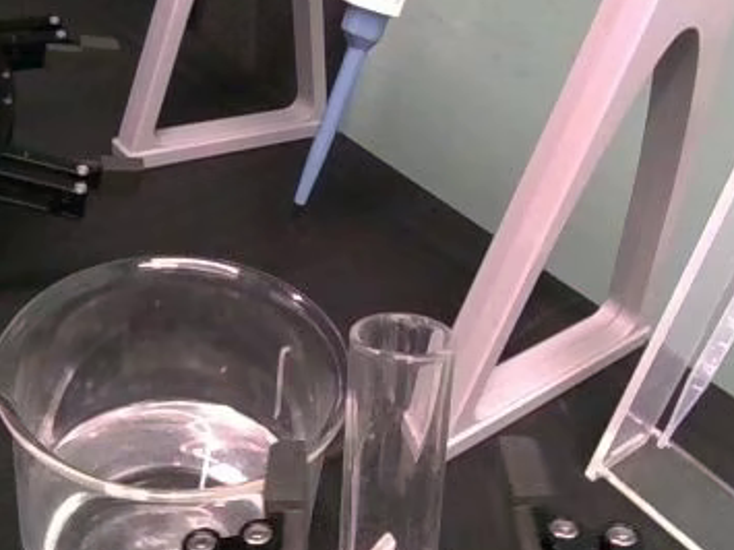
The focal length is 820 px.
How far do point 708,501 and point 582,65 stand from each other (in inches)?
8.11

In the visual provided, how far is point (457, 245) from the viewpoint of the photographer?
0.53m

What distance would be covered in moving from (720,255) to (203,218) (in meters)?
0.30

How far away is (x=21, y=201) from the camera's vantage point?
337 mm

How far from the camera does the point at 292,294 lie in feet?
0.84

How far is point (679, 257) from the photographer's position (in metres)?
0.79

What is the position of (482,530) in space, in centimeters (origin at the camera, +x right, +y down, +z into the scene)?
(4.8, 10.5, 34.5)

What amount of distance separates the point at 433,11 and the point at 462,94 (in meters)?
0.10

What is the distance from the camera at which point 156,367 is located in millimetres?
273

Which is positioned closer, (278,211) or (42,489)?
(42,489)

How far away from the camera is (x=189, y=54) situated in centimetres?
67.8

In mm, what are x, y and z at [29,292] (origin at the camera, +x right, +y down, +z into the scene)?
(-172, 9, 412)

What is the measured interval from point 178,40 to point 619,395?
329 millimetres

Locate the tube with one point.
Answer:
[395, 460]

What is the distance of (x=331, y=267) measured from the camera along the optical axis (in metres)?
0.49

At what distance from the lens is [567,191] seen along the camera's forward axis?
0.31 metres

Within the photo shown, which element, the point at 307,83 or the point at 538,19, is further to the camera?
the point at 538,19

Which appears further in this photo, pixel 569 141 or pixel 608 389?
pixel 608 389
